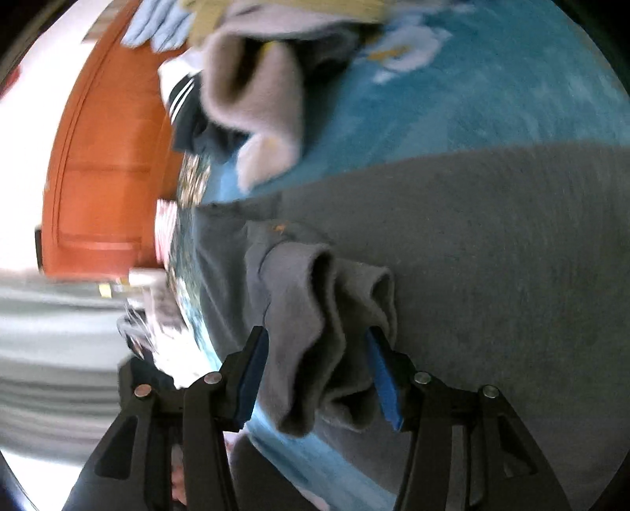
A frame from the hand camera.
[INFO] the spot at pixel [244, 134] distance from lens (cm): 30.5
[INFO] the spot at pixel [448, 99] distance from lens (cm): 10.0
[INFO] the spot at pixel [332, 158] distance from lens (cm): 17.5
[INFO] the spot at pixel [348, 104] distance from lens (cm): 16.2
